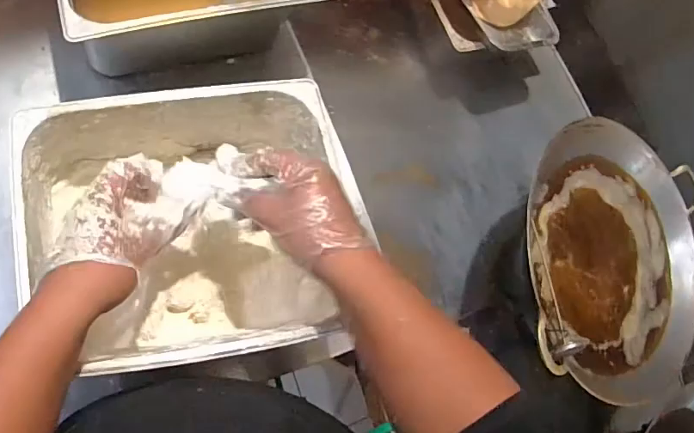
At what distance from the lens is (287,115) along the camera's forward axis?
569mm

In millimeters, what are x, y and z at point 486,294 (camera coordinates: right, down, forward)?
(269, 150, 980)

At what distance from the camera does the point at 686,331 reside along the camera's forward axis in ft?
2.85

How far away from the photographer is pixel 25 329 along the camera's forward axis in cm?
32.5

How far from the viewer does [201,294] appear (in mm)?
571

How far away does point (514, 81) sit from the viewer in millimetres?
1147

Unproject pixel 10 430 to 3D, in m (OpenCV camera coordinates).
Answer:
(-0.227, 0.164, 0.302)

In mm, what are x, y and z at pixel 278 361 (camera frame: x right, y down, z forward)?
(-76, 175, 621)

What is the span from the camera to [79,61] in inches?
24.97

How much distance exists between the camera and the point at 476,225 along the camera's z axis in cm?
104.3

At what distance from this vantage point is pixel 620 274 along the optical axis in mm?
860

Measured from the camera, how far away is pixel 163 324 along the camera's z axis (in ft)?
1.79
